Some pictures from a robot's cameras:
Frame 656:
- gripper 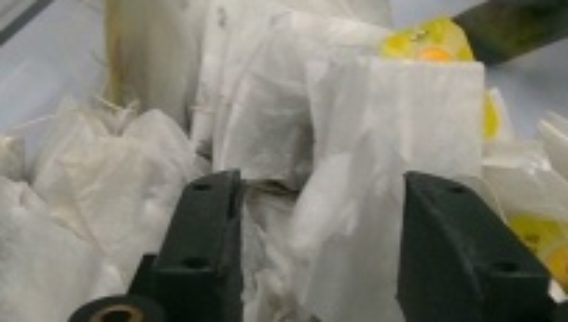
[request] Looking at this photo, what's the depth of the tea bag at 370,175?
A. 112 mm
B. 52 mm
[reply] A.
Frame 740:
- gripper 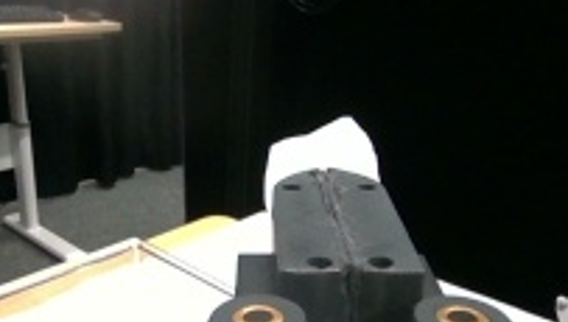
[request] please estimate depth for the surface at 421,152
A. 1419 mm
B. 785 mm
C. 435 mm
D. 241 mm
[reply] A.
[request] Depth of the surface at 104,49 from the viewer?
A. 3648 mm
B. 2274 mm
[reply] B.
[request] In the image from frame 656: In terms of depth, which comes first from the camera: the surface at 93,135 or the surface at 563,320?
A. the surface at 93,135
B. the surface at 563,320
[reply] B.
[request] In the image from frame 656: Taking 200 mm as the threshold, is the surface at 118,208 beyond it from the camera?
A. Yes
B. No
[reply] B.
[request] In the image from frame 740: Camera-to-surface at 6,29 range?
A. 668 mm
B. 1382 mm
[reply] B.
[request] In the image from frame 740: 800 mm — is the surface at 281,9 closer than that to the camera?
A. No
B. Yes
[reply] A.
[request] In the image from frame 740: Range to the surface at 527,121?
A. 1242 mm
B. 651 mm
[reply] A.
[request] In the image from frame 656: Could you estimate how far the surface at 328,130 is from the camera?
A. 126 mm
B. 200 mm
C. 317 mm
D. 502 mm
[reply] A.
